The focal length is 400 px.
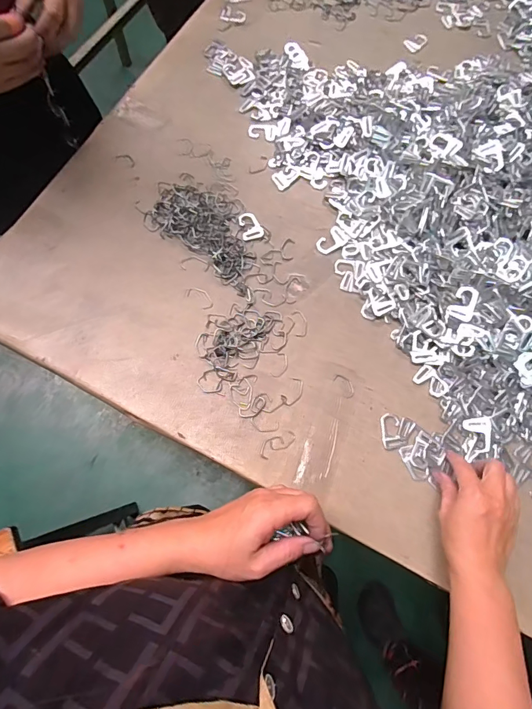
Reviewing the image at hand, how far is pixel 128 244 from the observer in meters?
0.569

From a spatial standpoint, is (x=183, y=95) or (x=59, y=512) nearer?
(x=183, y=95)

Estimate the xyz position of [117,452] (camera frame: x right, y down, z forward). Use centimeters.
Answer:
(-46.6, 30.9, 127.0)

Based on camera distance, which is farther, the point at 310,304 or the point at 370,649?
the point at 370,649

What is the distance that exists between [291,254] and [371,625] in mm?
1077

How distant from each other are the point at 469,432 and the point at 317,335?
0.727 ft

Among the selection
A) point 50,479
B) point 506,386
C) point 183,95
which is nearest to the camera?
point 506,386

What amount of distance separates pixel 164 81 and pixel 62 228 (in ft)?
1.021

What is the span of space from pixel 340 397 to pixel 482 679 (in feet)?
0.957

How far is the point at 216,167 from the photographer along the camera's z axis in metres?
0.614

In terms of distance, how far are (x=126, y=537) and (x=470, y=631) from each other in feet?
1.043

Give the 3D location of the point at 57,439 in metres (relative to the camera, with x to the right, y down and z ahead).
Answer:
(-0.682, 0.277, 1.316)

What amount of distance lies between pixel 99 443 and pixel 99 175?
3.012 ft

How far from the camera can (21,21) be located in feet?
1.550

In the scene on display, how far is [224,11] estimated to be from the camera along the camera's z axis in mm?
722

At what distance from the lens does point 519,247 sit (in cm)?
53.5

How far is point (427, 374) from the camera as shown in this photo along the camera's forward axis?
0.519m

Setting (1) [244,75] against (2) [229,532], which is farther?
(1) [244,75]

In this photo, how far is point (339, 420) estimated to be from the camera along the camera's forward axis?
502 millimetres

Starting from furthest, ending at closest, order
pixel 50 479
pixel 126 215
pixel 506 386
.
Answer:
1. pixel 50 479
2. pixel 126 215
3. pixel 506 386

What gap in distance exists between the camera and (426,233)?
551 millimetres

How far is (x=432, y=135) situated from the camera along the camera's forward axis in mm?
580

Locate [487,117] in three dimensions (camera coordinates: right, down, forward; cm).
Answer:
(33.0, -35.3, 60.0)
